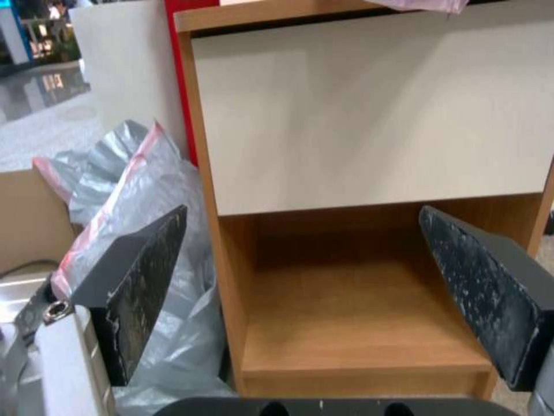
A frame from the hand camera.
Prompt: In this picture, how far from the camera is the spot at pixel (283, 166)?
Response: ~0.301m.

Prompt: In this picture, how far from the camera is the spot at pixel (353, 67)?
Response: ~0.261m.

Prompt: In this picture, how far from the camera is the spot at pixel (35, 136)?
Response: ~1.855m.

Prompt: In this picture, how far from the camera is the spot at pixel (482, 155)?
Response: ~0.286m.

